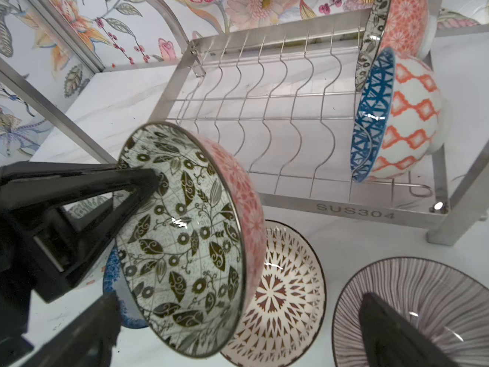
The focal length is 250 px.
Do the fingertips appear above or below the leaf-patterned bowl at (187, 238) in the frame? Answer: below
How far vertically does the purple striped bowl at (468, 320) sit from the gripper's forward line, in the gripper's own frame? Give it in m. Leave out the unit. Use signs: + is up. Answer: -0.080
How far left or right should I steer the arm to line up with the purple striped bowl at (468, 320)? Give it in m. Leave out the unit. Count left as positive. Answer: -0.161
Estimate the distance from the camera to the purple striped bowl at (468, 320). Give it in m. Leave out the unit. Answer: 0.171
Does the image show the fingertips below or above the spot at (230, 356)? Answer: above
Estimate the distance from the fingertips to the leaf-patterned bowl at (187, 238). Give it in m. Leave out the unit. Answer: 0.099
